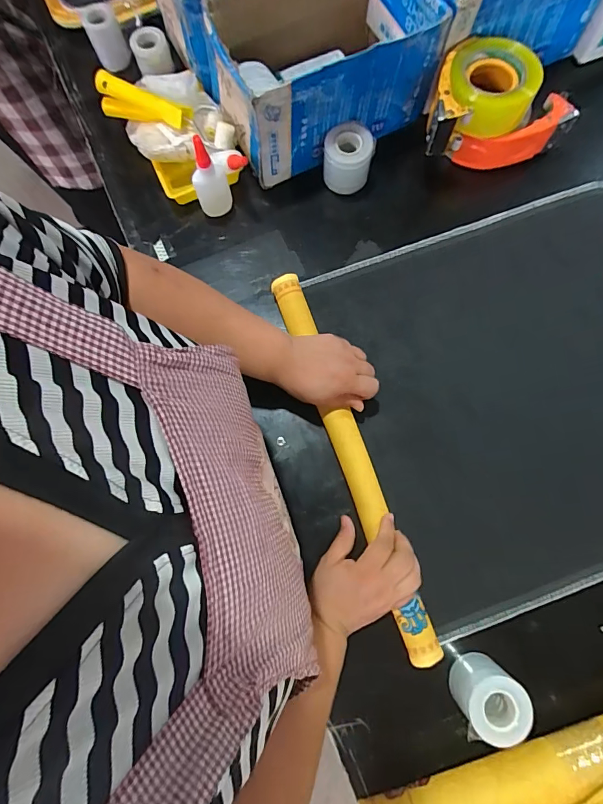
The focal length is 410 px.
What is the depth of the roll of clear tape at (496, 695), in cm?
45.3
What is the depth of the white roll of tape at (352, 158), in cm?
60.1
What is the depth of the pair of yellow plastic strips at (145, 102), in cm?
58.5
